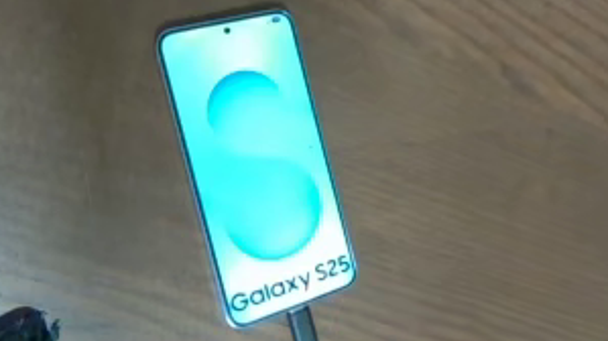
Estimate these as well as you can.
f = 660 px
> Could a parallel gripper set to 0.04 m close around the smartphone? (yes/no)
No
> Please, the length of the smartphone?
0.147 m
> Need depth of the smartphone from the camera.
0.319 m
